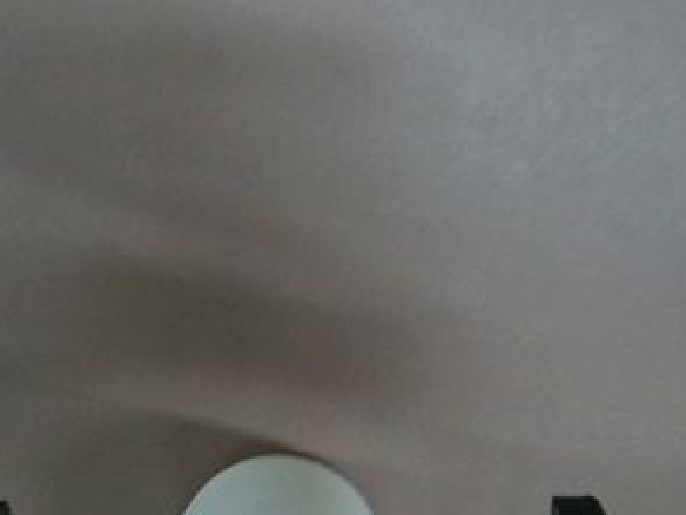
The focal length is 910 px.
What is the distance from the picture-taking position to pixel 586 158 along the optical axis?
247mm

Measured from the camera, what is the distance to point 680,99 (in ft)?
0.801

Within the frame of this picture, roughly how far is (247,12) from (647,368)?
0.148 metres

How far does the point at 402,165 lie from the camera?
9.67 inches

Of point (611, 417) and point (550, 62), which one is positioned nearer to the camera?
point (550, 62)

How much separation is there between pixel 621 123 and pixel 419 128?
5.5 centimetres

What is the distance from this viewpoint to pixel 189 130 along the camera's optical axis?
0.242 metres

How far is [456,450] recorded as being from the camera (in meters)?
0.262

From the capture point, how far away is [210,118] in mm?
242

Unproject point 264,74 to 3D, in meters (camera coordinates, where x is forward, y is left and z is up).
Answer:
(0.240, 0.021, 0.049)

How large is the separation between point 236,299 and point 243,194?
1.15 inches

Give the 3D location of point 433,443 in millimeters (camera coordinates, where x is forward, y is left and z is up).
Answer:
(261, -25, -52)

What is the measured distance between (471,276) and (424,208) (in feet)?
0.076

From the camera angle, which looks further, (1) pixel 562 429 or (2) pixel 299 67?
(1) pixel 562 429

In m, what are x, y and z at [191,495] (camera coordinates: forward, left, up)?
(0.263, 0.043, -0.066)

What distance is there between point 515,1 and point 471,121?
0.034 meters

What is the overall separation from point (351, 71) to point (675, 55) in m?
0.088

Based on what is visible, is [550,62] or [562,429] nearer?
[550,62]

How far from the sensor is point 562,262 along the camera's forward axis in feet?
0.827

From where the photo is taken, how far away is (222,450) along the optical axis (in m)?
0.260

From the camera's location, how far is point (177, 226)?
24.7 centimetres
